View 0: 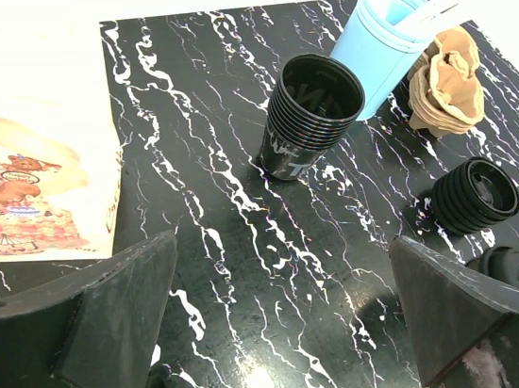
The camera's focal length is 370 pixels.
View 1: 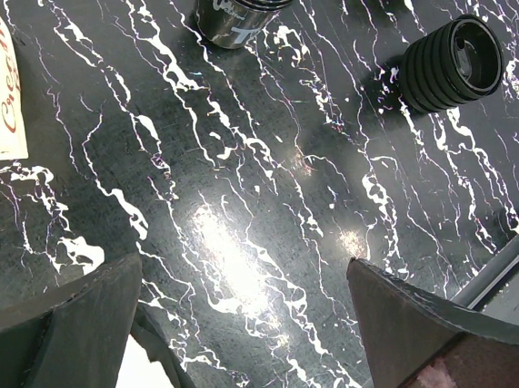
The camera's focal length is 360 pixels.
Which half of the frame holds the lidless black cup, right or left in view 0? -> Right
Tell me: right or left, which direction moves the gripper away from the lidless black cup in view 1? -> Left
